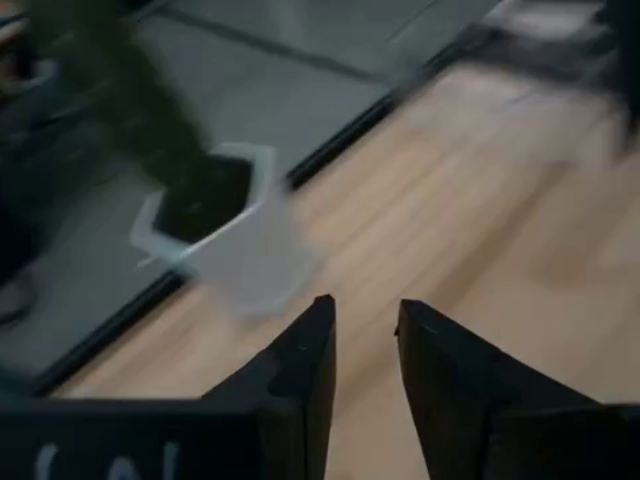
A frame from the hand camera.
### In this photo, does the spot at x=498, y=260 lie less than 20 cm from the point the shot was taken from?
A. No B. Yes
A. No

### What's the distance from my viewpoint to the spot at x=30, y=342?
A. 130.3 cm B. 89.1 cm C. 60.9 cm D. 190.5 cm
D. 190.5 cm

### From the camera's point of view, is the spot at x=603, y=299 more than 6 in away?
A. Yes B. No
A. Yes

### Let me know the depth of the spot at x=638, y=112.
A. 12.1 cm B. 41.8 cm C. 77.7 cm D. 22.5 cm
D. 22.5 cm

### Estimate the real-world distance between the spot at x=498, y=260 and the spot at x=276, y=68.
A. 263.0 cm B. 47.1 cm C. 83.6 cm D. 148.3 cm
A. 263.0 cm

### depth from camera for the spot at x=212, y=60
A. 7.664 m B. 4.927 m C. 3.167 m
C. 3.167 m

